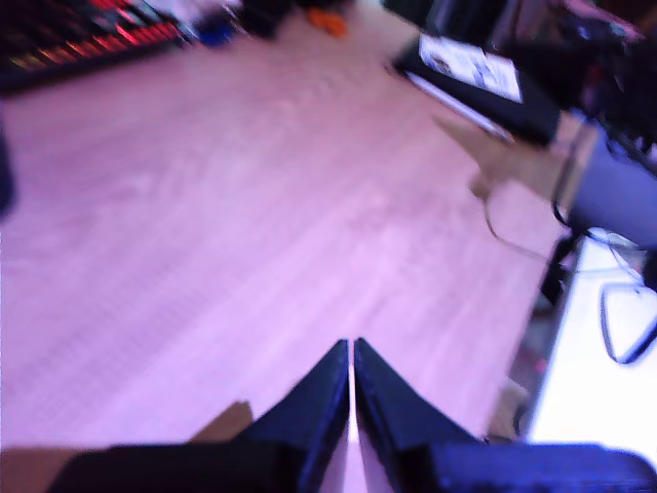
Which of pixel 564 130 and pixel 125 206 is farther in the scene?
pixel 564 130

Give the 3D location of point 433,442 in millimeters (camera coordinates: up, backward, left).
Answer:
(-31, -76, -17)

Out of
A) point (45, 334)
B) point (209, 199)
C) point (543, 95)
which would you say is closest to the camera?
point (45, 334)

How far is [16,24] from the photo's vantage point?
34.5 centimetres

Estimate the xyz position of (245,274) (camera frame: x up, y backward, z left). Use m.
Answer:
(-0.016, -0.308, 0.057)

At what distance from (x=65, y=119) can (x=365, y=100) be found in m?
0.290

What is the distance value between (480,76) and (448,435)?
58.6cm

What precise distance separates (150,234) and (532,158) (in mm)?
424

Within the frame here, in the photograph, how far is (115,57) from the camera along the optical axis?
400 millimetres

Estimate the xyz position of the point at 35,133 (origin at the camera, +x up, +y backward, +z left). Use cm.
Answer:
(8.4, -33.2, 21.1)

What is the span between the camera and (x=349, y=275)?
0.334 meters

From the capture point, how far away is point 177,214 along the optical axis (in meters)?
0.323

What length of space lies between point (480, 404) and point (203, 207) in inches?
9.08

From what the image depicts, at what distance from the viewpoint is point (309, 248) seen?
341mm

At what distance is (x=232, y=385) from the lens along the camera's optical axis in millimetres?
257

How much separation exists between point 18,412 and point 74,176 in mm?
164

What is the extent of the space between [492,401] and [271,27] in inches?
17.33

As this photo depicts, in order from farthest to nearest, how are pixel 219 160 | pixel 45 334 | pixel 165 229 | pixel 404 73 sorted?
pixel 404 73, pixel 219 160, pixel 165 229, pixel 45 334

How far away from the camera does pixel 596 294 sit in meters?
0.407

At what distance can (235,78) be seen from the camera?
0.454m

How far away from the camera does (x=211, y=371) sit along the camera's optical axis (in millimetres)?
259

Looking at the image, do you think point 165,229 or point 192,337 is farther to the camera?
point 165,229
